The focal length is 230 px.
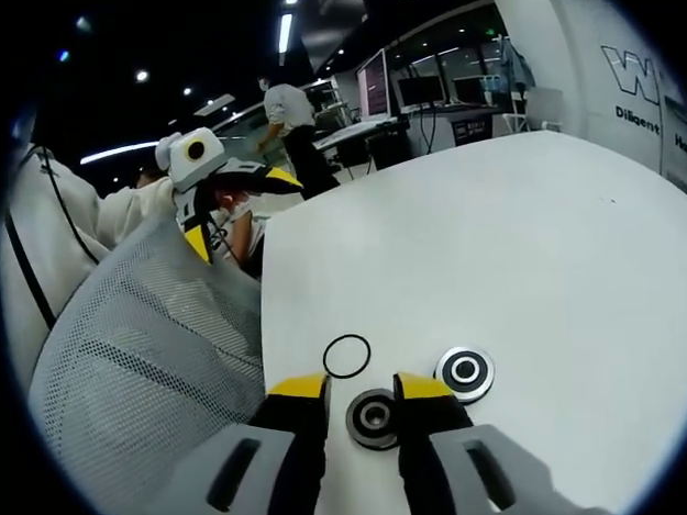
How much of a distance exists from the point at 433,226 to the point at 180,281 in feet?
1.080

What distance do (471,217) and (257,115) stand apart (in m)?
5.304

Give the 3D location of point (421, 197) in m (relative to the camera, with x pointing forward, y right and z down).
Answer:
(0.385, 0.136, -0.107)

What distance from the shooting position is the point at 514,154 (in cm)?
44.0

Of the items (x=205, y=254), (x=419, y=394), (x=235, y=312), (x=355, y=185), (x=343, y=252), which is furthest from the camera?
(x=355, y=185)

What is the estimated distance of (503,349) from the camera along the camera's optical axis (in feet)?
0.458

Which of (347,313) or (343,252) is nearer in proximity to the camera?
(347,313)

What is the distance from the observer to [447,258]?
9.63 inches

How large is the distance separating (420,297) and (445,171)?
36.1 cm

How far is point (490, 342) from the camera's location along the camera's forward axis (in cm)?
15.0

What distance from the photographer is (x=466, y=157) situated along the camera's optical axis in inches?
19.50

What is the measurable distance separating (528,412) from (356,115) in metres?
4.789

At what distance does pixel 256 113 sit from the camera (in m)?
4.117

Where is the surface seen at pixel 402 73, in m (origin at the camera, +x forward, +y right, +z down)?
(3.152, 1.023, -3.375)

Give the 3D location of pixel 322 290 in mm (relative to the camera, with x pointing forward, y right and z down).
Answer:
(275, -25, 39)

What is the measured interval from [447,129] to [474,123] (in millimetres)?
288

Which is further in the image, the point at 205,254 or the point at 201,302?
the point at 201,302

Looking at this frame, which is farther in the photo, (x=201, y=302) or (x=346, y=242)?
(x=346, y=242)

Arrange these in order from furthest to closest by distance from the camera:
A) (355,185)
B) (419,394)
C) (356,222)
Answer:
(355,185) > (356,222) > (419,394)

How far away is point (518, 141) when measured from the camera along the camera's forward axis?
1.746 feet

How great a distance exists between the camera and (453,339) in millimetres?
167

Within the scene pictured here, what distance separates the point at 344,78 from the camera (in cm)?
371.3

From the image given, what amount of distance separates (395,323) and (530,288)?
13.9 centimetres
